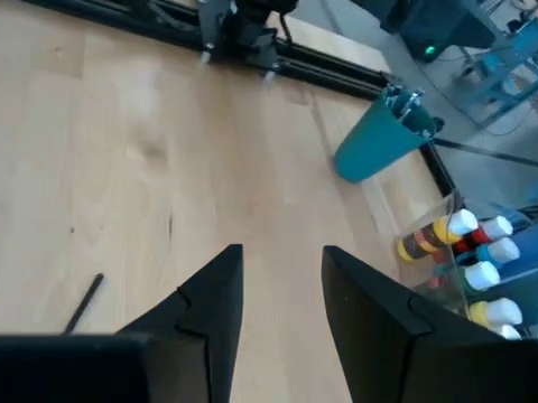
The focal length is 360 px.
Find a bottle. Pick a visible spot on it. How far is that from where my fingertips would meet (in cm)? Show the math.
Where the fingertips would meet: at (287, 261), depth ≈ 10.9 cm
Bottle: at (442, 233), depth ≈ 43.8 cm
Forward = object depth - fingertip depth = 43.8 - 10.9 = 32.9 cm
Right of the fingertips ≈ 21.9 cm
Down from the fingertips ≈ 2.3 cm
Total distance = sqrt(forward^2 + right^2 + down^2) = sqrt(32.9^2 + 21.9^2 + 2.3^2) = 39.6 cm
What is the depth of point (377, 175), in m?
0.57
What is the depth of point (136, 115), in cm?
41.3
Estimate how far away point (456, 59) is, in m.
3.70
